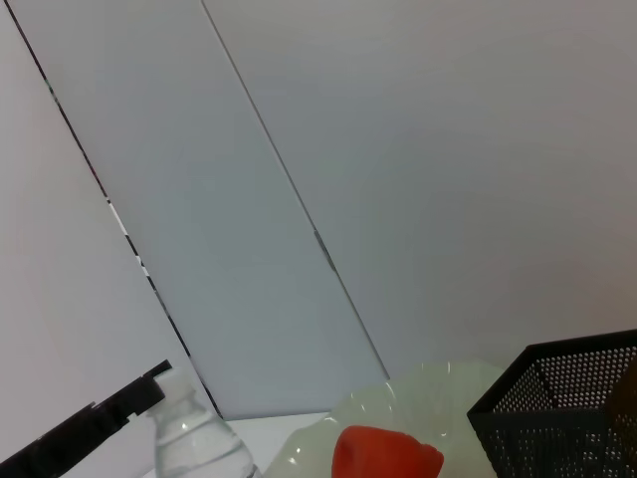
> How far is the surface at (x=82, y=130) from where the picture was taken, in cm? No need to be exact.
88 cm
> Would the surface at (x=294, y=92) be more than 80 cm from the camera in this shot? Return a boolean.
false
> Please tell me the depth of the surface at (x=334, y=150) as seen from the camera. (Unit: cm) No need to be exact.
57 cm
